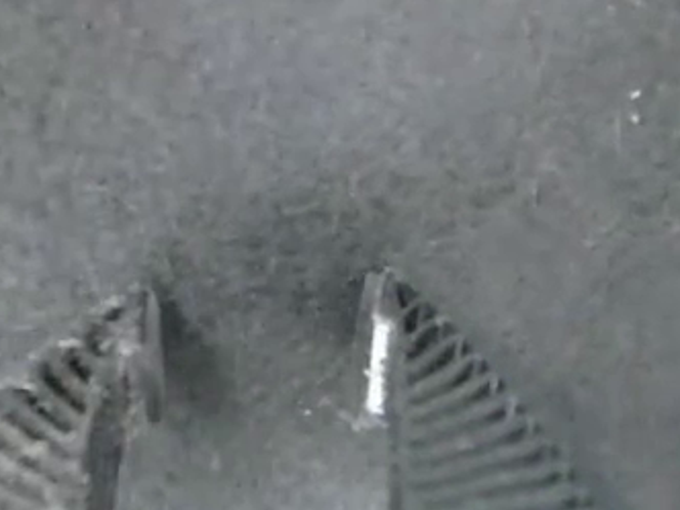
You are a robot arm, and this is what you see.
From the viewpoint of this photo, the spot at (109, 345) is 107mm away.
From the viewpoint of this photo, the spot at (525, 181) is 122mm away.
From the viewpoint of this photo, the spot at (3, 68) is 108mm away.
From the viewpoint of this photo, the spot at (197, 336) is 121mm away.
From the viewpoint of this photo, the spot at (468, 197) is 121mm away.
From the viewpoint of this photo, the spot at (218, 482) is 127mm away.
